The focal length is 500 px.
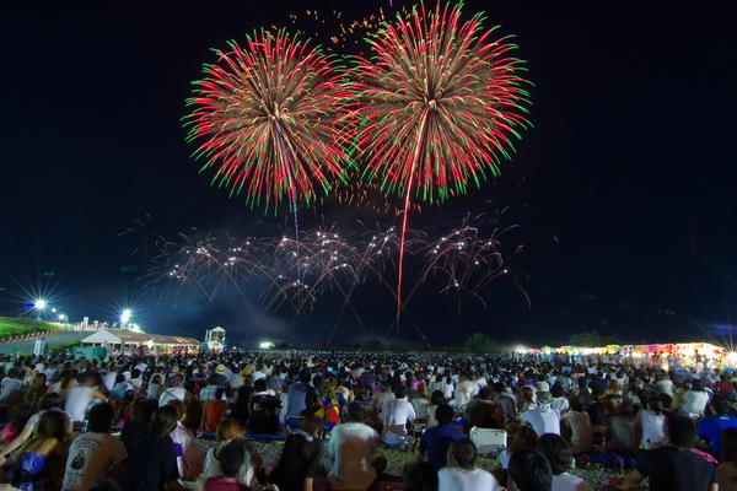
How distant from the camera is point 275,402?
1011cm

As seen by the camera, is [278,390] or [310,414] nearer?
[310,414]

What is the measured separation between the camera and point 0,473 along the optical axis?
200 inches

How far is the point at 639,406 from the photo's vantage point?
418 inches

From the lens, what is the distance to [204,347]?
6850 cm

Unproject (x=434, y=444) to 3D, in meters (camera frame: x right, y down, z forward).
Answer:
(0.81, 2.45, 6.20)

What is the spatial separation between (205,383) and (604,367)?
2132 centimetres

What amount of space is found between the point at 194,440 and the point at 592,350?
6572 cm

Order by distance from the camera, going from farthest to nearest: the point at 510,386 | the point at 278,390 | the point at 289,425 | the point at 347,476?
the point at 510,386 > the point at 278,390 > the point at 289,425 > the point at 347,476

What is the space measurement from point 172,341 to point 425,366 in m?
45.5

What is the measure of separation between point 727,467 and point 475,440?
404 cm

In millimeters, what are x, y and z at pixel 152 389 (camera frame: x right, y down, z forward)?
(-5177, 3466, 12117)

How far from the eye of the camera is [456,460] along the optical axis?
4359mm

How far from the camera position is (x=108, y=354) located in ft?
123

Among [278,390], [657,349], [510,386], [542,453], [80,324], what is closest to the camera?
[542,453]

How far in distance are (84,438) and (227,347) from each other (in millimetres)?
77240

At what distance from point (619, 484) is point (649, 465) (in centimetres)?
96

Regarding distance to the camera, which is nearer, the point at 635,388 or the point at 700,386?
the point at 700,386

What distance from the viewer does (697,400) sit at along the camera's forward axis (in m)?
11.2

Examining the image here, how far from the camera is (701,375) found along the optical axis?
2098 cm

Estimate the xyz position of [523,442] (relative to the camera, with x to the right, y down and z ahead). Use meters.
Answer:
(1.73, 2.19, 5.61)

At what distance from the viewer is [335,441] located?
5.61 m

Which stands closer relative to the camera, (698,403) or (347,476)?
(347,476)
